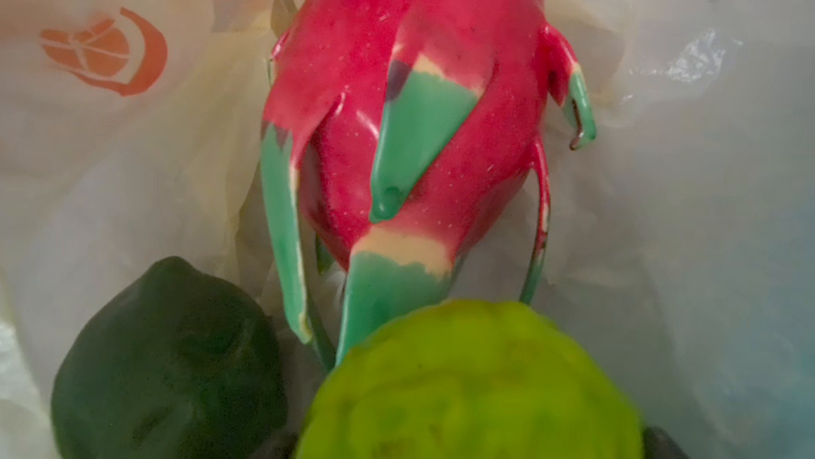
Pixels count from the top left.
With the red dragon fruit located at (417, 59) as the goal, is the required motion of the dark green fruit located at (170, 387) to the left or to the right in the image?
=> right
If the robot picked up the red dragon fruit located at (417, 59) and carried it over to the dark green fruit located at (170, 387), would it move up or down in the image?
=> down
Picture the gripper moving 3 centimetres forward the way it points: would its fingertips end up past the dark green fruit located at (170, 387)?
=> No.
